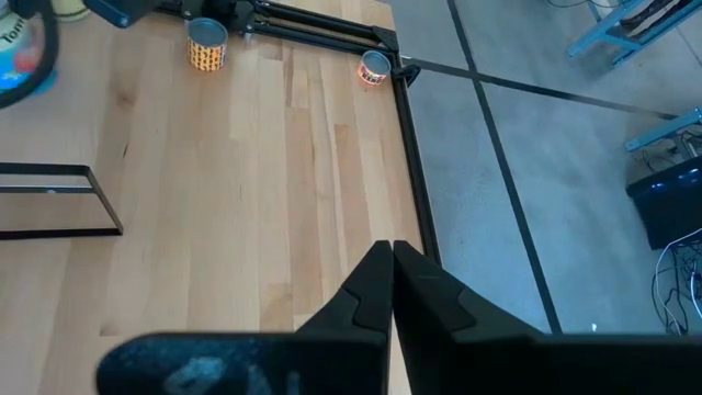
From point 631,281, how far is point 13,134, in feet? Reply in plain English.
Approximately 9.1 ft.
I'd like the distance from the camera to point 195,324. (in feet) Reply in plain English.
It's 1.5 ft away.
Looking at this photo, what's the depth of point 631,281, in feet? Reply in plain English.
Approximately 7.0 ft.
